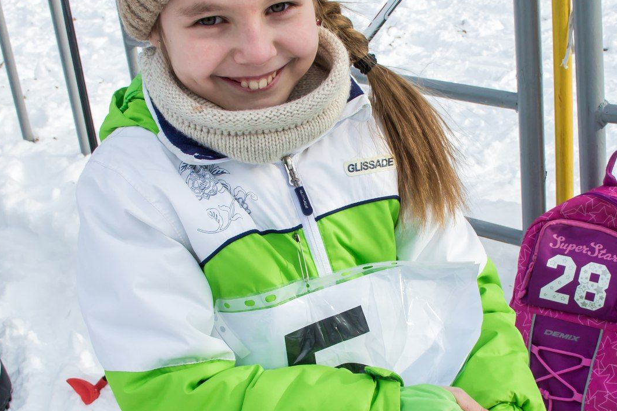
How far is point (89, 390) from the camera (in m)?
2.486
